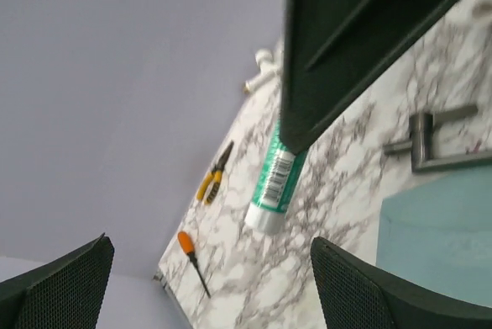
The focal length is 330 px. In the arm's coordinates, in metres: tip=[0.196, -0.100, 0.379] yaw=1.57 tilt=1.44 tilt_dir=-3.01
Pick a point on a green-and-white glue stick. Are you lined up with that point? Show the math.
Green-and-white glue stick: pixel (282, 167)
Going straight down, the gripper lands at: (453, 327)
Error right in the image ≈ 0.031 m, after correcting for the viewing angle (in raw pixels, the point is left of the landing spot)
Error up in the image ≈ 0.035 m
Image right, in the arm's axes = (cos(yaw), sin(yaw)) = (cos(1.57), sin(1.57)) = (0.001, 1.000)
Image up, in the arm's axes = (-sin(yaw), cos(yaw)) = (-1.000, 0.001)
Move = error right * image right + error up * image up = 0.031 * (0.001, 1.000) + 0.035 * (-1.000, 0.001) = (-0.035, 0.031) m
Target = tip + move = (0.196, -0.100) + (-0.035, 0.031) = (0.161, -0.069) m
Length of the move = sqrt((-0.035)^2 + 0.031^2) = 0.047 m
Lined up (within 0.02 m)? 0.047 >= 0.02, so no
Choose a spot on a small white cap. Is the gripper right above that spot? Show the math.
Small white cap: pixel (267, 221)
Going straight down, the gripper lands at: (453, 327)
Error right in the image ≈ 0.012 m, after correcting for the viewing angle (in raw pixels, the point is left of the landing spot)
Error up in the image ≈ 0.016 m
Image right, in the arm's axes = (cos(yaw), sin(yaw)) = (cos(1.57), sin(1.57)) = (0.001, 1.000)
Image up, in the arm's axes = (-sin(yaw), cos(yaw)) = (-1.000, 0.001)
Move = error right * image right + error up * image up = 0.012 * (0.001, 1.000) + 0.016 * (-1.000, 0.001) = (-0.016, 0.012) m
Target = tip + move = (0.196, -0.100) + (-0.016, 0.012) = (0.180, -0.088) m
Length of the move = sqrt((-0.016)^2 + 0.012^2) = 0.02000 m
Lined up (within 0.02 m)? 0.02000 >= 0.02, so no
